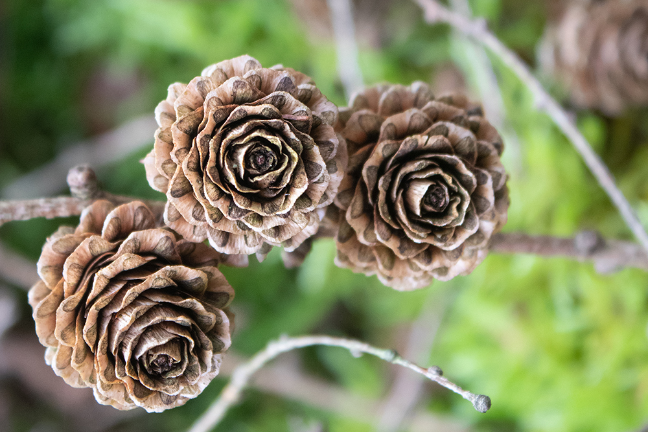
- 5 centimeters of clearance, enough for the brown pine cone located at [130, 309]?
= yes
